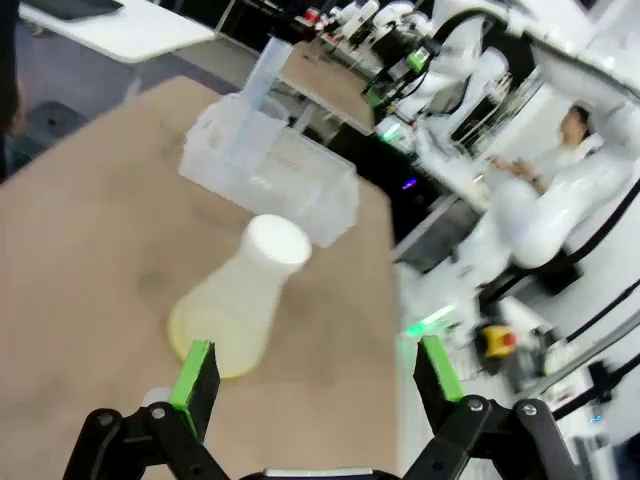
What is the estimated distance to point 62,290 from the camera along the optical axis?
0.306 m

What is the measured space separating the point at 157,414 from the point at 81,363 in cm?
25.8

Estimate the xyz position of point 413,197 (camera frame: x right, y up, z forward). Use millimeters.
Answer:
(716, 367, 2644)

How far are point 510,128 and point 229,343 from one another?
4.837 metres

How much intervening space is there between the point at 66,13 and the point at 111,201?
72.1 cm

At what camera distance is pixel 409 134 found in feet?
5.955

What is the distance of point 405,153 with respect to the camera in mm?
1775

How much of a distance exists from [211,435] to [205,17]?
15.027ft

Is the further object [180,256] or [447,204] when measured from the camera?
[447,204]

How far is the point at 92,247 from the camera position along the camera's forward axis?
0.360m

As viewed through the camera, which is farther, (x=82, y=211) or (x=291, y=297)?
(x=291, y=297)

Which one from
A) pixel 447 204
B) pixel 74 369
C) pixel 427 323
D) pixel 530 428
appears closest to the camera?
pixel 530 428

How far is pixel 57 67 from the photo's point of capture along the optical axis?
1910 mm

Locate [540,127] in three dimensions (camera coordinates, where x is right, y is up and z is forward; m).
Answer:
(2.601, 1.391, 3.528)

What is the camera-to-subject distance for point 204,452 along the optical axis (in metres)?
0.079

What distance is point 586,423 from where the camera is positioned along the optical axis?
0.867m

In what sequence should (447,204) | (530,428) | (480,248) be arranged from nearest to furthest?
(530,428) → (480,248) → (447,204)

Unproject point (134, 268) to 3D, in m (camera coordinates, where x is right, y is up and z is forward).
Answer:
(-0.210, -0.025, 0.378)

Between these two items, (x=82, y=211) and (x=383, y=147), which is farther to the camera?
(x=383, y=147)

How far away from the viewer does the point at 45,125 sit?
0.971m

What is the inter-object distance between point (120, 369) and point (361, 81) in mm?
2557

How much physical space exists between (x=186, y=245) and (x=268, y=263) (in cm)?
22.4

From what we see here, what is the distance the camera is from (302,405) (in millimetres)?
378
